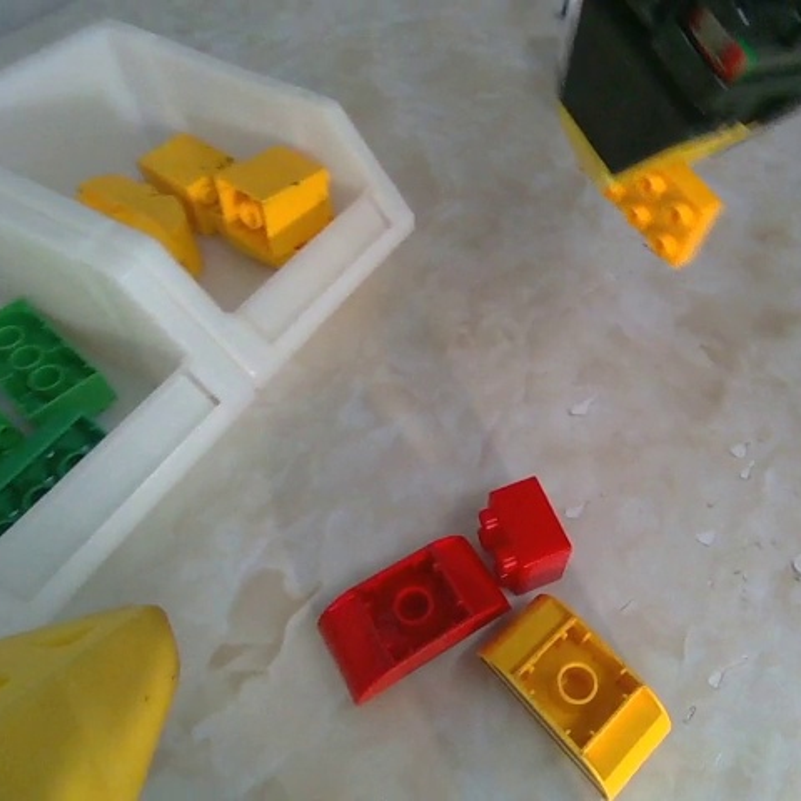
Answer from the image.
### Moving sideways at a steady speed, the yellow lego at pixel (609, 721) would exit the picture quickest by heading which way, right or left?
right

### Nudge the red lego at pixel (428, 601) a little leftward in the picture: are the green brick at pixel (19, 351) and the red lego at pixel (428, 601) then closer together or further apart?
closer together

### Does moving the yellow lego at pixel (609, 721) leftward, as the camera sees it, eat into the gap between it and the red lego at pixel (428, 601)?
yes

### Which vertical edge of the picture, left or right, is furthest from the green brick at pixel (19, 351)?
right

